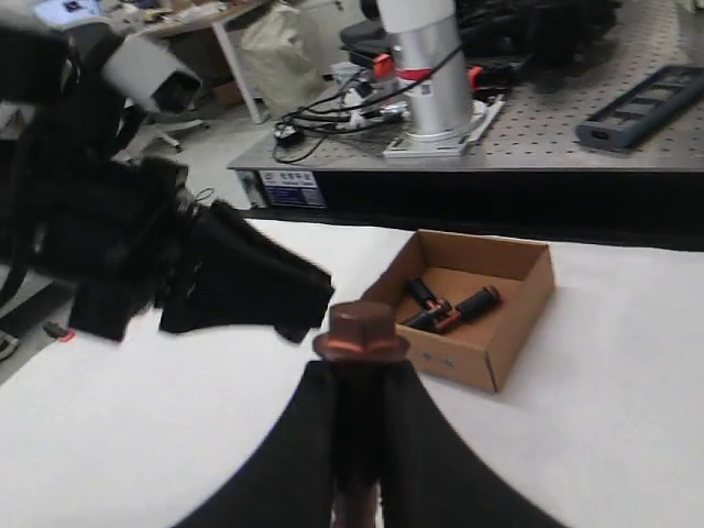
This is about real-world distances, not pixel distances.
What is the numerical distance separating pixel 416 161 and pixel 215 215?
1.695ft

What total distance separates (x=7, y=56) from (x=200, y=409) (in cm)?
39.8

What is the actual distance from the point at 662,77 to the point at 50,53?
0.728 m

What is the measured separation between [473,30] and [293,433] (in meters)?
0.974

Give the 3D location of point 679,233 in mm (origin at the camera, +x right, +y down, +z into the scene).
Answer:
(349, -7, 588)

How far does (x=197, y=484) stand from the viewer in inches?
18.44

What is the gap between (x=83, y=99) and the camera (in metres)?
0.258

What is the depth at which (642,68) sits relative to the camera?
80.1 centimetres

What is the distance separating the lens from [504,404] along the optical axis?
44.4 cm

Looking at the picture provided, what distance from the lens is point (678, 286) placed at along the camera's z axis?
49.4cm

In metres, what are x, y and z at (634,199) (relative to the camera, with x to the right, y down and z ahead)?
(0.307, -0.045, 0.602)

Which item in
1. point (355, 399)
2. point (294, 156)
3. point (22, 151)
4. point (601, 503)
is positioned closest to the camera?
point (355, 399)

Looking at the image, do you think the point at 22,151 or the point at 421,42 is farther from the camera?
the point at 421,42

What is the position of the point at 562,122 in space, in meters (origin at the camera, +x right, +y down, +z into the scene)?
(0.276, -0.159, 0.729)

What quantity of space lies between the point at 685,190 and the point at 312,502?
0.618 meters

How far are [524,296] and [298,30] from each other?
289.5 centimetres

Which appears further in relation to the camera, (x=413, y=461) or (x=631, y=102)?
(x=631, y=102)

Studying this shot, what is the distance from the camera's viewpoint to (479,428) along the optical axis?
0.433 meters

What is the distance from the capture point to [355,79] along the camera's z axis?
88.2cm

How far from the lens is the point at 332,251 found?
70.9 cm

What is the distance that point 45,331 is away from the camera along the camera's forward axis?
2.438 feet

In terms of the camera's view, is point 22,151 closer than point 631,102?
Yes

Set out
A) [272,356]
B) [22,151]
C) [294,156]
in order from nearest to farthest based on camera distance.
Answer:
[22,151] → [272,356] → [294,156]
